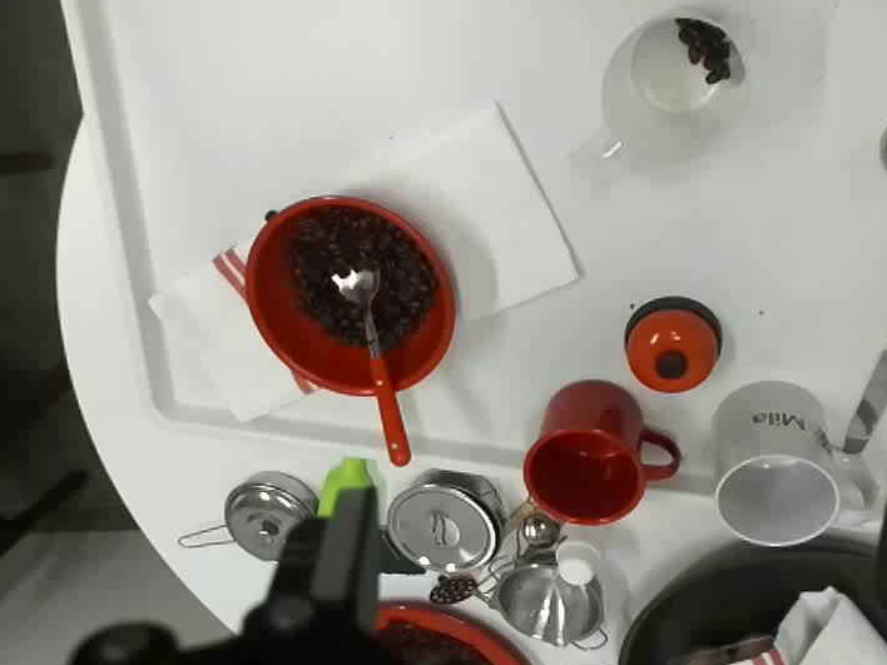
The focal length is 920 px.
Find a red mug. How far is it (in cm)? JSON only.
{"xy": [585, 474], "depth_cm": 73.4}
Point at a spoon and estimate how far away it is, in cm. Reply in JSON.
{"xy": [357, 283], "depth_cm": 71.0}
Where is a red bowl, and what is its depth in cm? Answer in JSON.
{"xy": [325, 361], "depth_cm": 73.4}
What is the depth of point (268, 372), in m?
0.80
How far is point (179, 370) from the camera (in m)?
0.83
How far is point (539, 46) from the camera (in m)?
0.60
